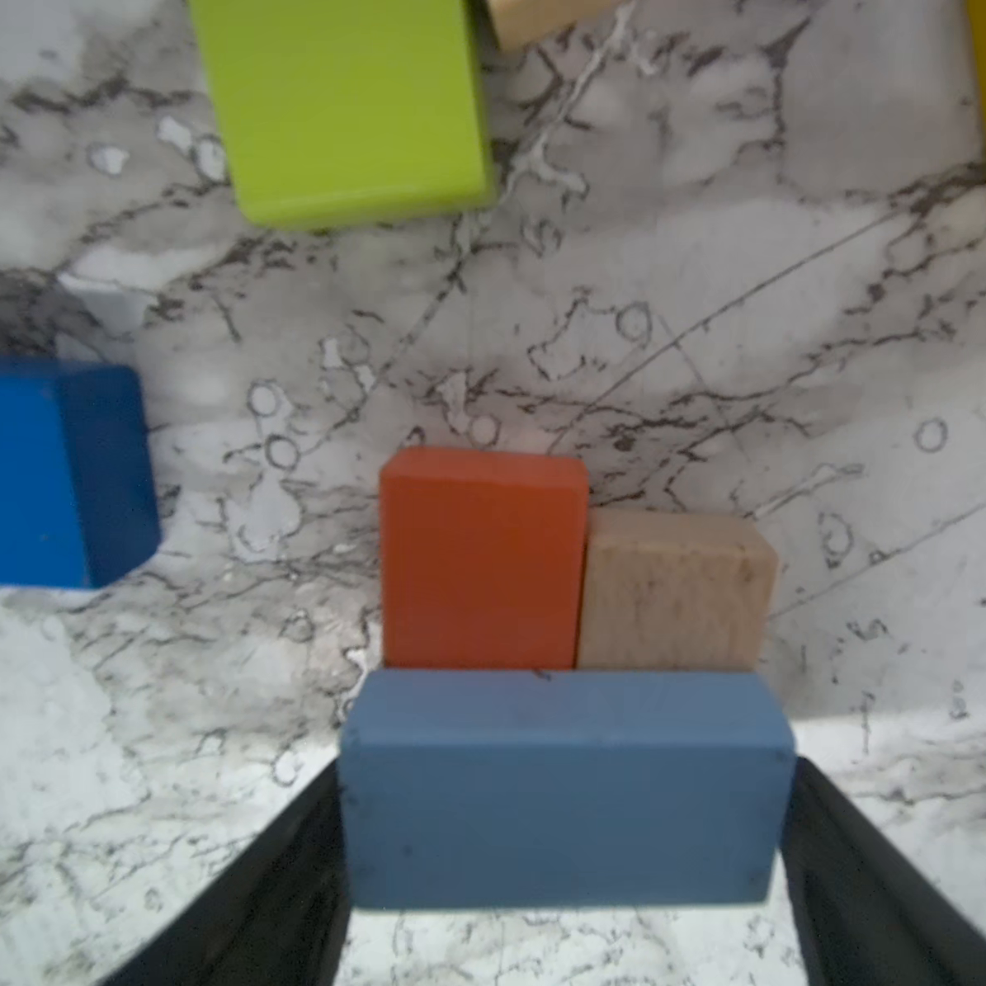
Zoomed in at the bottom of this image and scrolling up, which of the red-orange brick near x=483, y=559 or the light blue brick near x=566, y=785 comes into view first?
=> the light blue brick
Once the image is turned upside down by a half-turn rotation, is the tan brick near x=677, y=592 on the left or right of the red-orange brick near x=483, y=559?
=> left
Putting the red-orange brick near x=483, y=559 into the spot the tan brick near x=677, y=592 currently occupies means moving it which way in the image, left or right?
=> right
